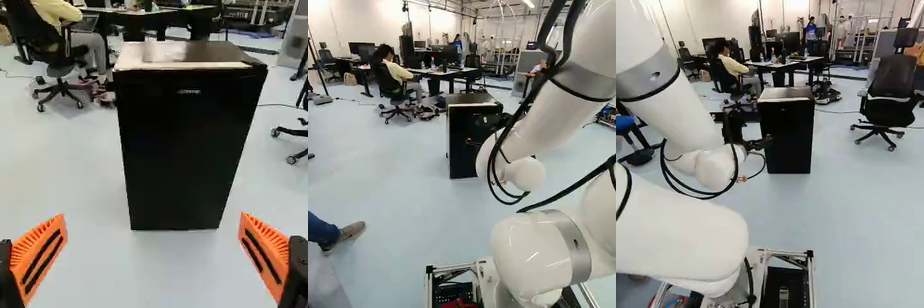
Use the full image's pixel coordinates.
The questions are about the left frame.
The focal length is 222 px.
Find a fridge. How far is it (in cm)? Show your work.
Pixel: (185, 148)
Edge pixels: (120, 133), (248, 133)
Size in the image = 248 - 120 = 128 px
True size ~ 45.9 cm
Distance = focal length * true size / size in the image = 222 * 45.9 / 128 = 79.6 cm
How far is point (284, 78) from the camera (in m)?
2.993
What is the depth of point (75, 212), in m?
1.260
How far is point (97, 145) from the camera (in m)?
1.789
